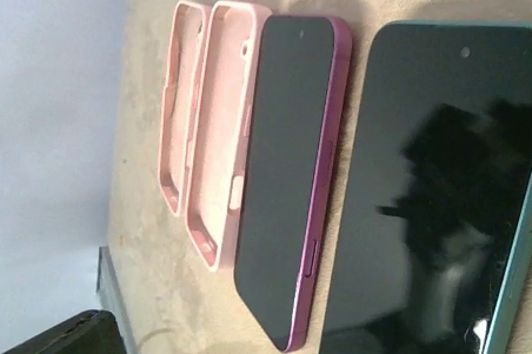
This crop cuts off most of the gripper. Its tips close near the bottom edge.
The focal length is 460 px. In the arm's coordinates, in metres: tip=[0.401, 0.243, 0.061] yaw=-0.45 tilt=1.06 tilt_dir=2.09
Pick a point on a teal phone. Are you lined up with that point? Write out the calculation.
Teal phone: pixel (443, 239)
Going straight down, the gripper lands at: (463, 312)
Gap right in the image ≈ -0.007 m
Gap up in the image ≈ 0.019 m
Image right, in the arm's axes = (cos(yaw), sin(yaw)) = (cos(-0.45), sin(-0.45)) = (0.900, -0.435)
Image up, in the arm's axes = (-sin(yaw), cos(yaw)) = (0.435, 0.900)
Move = gap right × image right + gap up × image up = -0.007 × (0.900, -0.435) + 0.019 × (0.435, 0.900) = (0.002, 0.020) m
Target = tip + move = (0.401, 0.243) + (0.002, 0.020) = (0.403, 0.263) m
Distance to move = √(0.002² + 0.020²) = 0.02010 m
Lined up (within 0.02 m)? 0.02010 ≥ 0.02, so no
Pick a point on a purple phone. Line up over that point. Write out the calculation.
Purple phone: pixel (291, 174)
Going straight down, the gripper lands at: (463, 312)
Gap right in the image ≈ -0.092 m
Gap up in the image ≈ 0.041 m
Image right, in the arm's axes = (cos(yaw), sin(yaw)) = (cos(-0.45), sin(-0.45)) = (0.900, -0.435)
Image up, in the arm's axes = (-sin(yaw), cos(yaw)) = (0.435, 0.900)
Move = gap right × image right + gap up × image up = -0.092 × (0.900, -0.435) + 0.041 × (0.435, 0.900) = (-0.065, 0.077) m
Target = tip + move = (0.401, 0.243) + (-0.065, 0.077) = (0.336, 0.320) m
Distance to move = √((-0.065)² + 0.077²) = 0.101 m
Lined up before the move (within 0.02 m)? 0.101 ≥ 0.02, so no
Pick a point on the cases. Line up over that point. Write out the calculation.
Cases: pixel (225, 122)
Going straight down, the gripper lands at: (463, 312)
Gap right in the image ≈ -0.188 m
Gap up in the image ≈ 0.078 m
Image right, in the arm's axes = (cos(yaw), sin(yaw)) = (cos(-0.45), sin(-0.45)) = (0.900, -0.435)
Image up, in the arm's axes = (-sin(yaw), cos(yaw)) = (0.435, 0.900)
Move = gap right × image right + gap up × image up = -0.188 × (0.900, -0.435) + 0.078 × (0.435, 0.900) = (-0.135, 0.152) m
Target = tip + move = (0.401, 0.243) + (-0.135, 0.152) = (0.266, 0.395) m
Distance to move = √((-0.135)² + 0.152²) = 0.203 m
Lined up before the move (within 0.02 m)? 0.203 ≥ 0.02, so no
